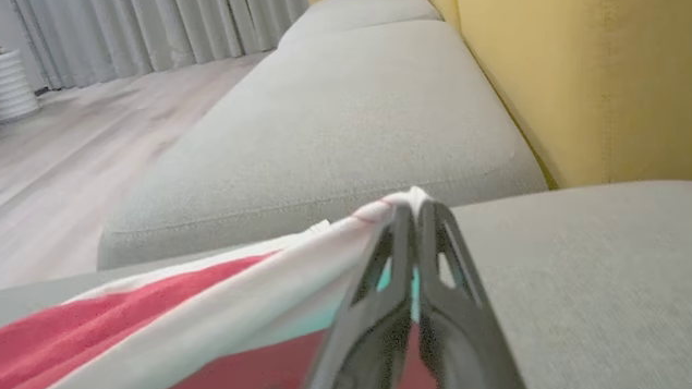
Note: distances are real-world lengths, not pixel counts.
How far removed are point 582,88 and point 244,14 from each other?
340.4 centimetres

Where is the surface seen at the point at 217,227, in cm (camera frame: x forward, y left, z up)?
(64.3, 14.6, -3.7)

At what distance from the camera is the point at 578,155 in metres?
0.599

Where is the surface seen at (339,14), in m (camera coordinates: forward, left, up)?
(1.937, 0.022, 0.650)

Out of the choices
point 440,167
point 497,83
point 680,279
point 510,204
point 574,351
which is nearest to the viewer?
point 574,351

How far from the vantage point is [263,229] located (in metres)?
0.634

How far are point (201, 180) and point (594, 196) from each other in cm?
47.3

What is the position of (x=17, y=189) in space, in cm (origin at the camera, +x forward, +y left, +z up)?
(206.3, 117.3, 2.1)

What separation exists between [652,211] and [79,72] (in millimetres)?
4122

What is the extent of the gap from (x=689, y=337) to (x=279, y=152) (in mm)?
533

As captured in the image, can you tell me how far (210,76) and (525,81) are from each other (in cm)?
274.9

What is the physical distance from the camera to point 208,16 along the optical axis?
3.661 meters

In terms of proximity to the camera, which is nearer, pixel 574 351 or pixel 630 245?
pixel 574 351

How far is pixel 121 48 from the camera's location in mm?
3793

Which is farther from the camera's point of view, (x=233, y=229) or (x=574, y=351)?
(x=233, y=229)

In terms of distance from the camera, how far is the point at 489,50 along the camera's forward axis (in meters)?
1.048

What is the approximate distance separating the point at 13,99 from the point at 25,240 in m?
1.919

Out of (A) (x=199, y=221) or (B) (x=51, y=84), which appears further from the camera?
(B) (x=51, y=84)

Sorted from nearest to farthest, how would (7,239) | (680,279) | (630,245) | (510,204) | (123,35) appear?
(680,279) < (630,245) < (510,204) < (7,239) < (123,35)

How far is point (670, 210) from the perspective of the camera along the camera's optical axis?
0.385 metres

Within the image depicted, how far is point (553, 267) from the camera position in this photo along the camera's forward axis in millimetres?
346

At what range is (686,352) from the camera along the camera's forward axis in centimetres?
25.9

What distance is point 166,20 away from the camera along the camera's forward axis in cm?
369.7
